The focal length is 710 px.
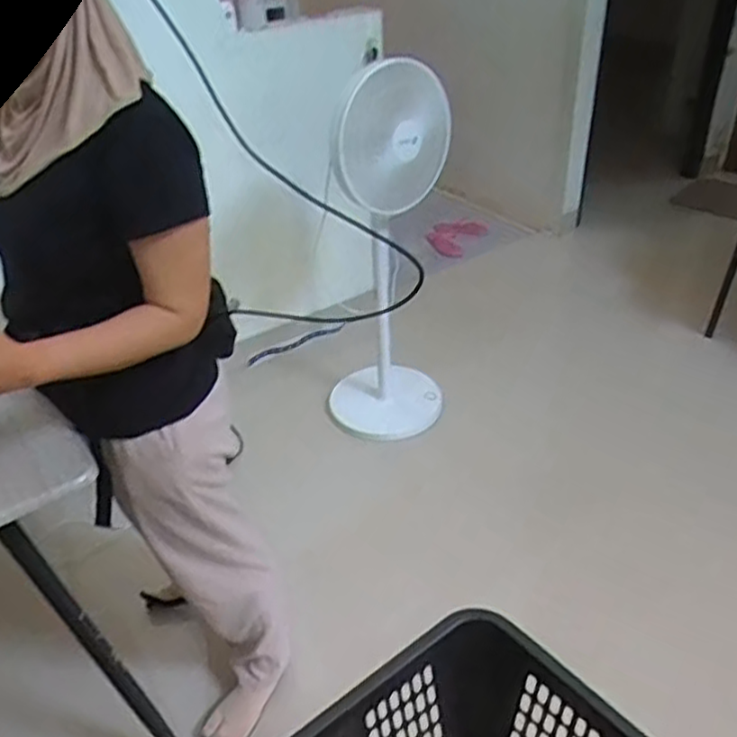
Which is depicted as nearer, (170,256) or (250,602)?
(170,256)

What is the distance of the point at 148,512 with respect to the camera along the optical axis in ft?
3.217

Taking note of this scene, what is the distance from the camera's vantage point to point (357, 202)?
5.241 ft

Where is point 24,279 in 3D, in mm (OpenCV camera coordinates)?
(-423, -109, 874)

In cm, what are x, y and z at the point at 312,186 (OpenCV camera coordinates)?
(-15.0, -48.5, 189.7)

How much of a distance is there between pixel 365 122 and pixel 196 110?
0.655 m

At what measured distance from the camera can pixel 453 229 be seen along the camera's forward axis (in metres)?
2.882

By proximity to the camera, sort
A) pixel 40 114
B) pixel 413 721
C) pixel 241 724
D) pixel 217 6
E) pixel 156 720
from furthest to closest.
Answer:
pixel 217 6
pixel 241 724
pixel 156 720
pixel 40 114
pixel 413 721

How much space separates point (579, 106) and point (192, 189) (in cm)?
127.6

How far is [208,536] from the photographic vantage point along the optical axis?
106.1 cm

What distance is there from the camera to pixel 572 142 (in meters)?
1.830

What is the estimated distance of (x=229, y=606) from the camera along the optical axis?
1.201 m

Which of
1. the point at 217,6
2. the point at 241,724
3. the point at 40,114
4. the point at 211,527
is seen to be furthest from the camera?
the point at 217,6

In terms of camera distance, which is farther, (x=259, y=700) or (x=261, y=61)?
(x=261, y=61)

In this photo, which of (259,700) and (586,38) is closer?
(259,700)

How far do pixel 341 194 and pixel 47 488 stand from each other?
966mm

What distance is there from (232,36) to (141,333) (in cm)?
110.7

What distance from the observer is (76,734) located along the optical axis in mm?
1287

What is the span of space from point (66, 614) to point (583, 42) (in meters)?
1.609

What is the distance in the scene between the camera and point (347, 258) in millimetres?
1787

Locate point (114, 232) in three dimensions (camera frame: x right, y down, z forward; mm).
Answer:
(-291, -155, 813)

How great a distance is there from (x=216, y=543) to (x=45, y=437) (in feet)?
1.007

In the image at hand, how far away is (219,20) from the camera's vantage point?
1.640m
